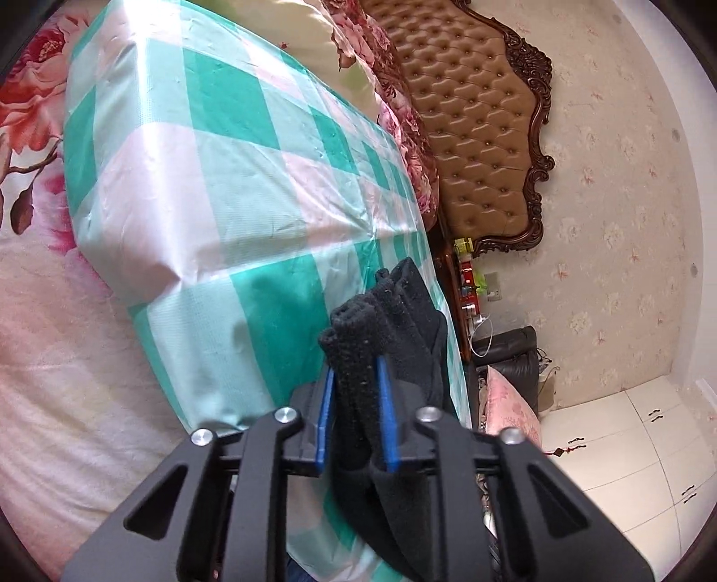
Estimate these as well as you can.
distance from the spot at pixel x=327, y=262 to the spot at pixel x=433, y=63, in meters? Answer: 1.708 m
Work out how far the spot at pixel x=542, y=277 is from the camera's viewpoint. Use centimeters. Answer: It's about 141.6 cm away.
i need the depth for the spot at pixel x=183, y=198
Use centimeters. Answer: Depth: 7.2 cm.
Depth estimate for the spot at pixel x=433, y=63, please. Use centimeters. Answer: I'd say 113.1 cm.
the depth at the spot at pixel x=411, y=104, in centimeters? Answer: 106.2 cm.
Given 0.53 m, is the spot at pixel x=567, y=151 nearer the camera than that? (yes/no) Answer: No.
